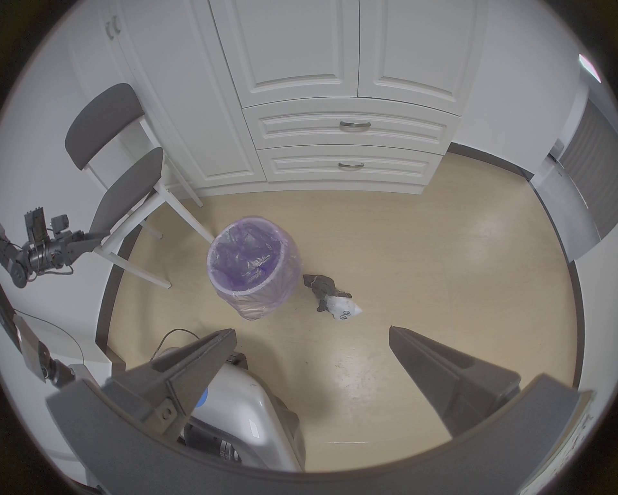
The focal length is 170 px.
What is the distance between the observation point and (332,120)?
1.639ft

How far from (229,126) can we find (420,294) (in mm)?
981

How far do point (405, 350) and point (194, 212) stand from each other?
1.12 m

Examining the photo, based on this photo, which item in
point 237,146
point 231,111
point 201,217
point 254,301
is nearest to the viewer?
point 254,301

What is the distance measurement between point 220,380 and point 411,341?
0.41 metres

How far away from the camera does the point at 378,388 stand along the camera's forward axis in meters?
0.43

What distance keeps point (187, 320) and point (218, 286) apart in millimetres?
409

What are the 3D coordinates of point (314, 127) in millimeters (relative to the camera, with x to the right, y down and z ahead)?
(21, -440, 529)

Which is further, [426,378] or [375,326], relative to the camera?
[375,326]

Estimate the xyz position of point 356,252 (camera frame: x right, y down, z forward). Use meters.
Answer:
(0.194, 0.019, 0.658)

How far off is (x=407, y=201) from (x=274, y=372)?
37.20 inches

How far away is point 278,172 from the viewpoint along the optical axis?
73.9 centimetres

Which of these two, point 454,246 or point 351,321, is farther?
point 454,246

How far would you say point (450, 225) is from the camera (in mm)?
672

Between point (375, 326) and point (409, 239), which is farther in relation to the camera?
point (409, 239)

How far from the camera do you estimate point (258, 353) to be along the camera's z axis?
51.8 cm

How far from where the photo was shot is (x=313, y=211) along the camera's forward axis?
2.543 feet

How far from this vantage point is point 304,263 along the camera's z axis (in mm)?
660

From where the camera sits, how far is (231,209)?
84.2cm

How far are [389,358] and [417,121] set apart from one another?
83.2cm

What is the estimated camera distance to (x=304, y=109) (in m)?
0.47

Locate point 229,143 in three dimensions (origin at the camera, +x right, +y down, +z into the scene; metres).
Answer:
(-0.337, -0.443, 0.596)

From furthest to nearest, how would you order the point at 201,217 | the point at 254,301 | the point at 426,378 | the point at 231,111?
the point at 201,217 → the point at 231,111 → the point at 254,301 → the point at 426,378
